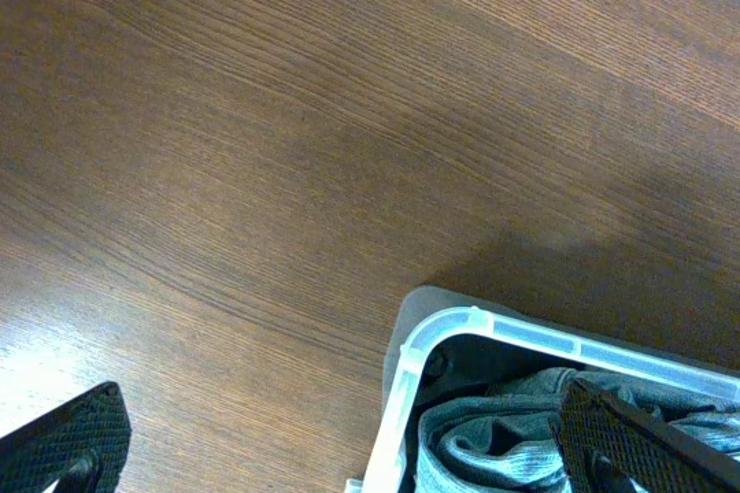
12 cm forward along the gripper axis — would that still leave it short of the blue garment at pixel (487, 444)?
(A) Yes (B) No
B

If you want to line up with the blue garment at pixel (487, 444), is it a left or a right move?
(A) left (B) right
B

